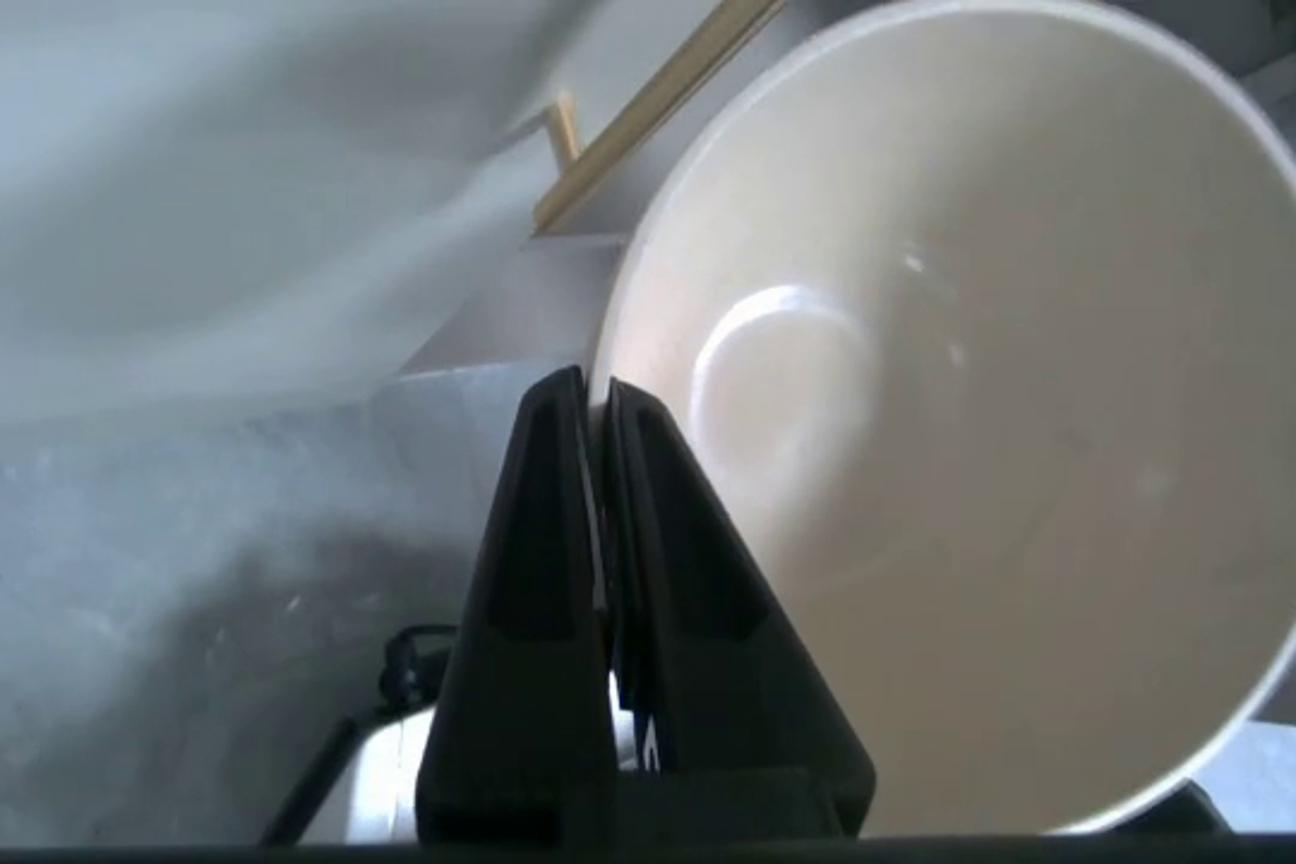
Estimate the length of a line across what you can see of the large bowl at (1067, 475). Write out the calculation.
Physical size ≈ 15.5 cm
Endpoints: (807, 46), (1224, 734)
Size in the image = √((1224 - 807)² + (734 - 46)²) = 805 px
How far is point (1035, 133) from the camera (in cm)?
16.0
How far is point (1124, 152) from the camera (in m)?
0.16
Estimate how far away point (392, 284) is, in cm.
43.7
